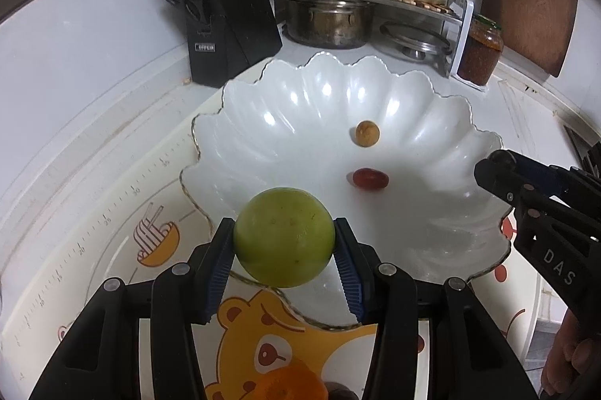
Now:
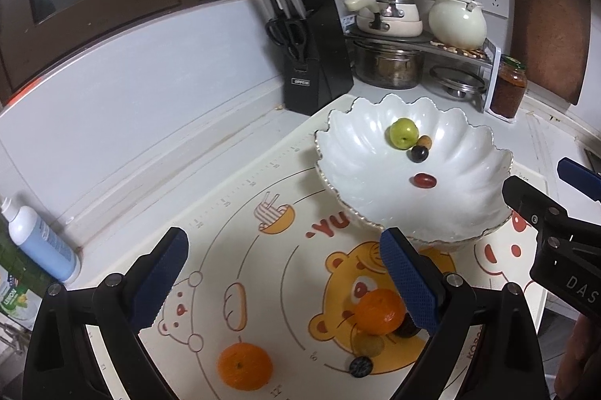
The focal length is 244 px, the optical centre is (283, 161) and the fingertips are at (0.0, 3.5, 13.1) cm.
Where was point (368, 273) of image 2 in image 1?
[278, 331]
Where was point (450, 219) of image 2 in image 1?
[413, 241]
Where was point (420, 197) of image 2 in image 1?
[364, 204]
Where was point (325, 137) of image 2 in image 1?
[212, 124]
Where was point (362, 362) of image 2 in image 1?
out of view
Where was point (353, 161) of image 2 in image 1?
[261, 152]
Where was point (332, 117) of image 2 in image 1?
[229, 92]
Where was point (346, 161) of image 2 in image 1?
[251, 152]
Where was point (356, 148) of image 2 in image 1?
[267, 132]
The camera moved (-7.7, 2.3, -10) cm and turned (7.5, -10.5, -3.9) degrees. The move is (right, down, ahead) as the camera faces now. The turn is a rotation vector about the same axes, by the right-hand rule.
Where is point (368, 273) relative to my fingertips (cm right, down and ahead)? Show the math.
Same point in image 1: (278, 331)
Lens distortion: too large to triangulate
Estimated depth ≈ 22.9 cm
Right of the camera ≈ 9.0 cm
Down from the camera ≈ 12.0 cm
Offset = (right, down, depth) − fingertips = (9.0, 12.0, 22.9) − (0.0, 3.5, 13.1) = (9.0, 8.5, 9.8) cm
If I closed now, would that point be between the fingertips? no
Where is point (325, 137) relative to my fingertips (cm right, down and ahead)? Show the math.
Same point in image 1: (212, 124)
Lens distortion: small
Corrected for the turn = (212, 124) rotated by (-7.5, 10.5, 3.9) degrees = (261, 154)
Parallax in x = 261 − 325 = -64 px
Pixels from centre = 261 − 283 = -22 px
Depth = (focal length × move right − pixels from centre × move ahead) / parallax = (244 × (-7.7) − (-22) × (-10)) / (-64) = (-1878.8 − 220) / (-64) = -2098.8 / (-64) = 32.8 cm
Right of the camera = (x − centre x) × depth / focal length = (325 − 283) × 32.8 / 244 = 5.6 cm
Down from the camera = (y − centre y) × depth / focal length = (137 − 161) × 32.8 / 244 = -3.2 cm
Offset = (right, down, depth) − fingertips = (5.6, -3.2, 32.8) − (0.0, 3.5, 13.1) = (5.6, -6.7, 19.7) cm
If I closed now, would that point be between the fingertips? no
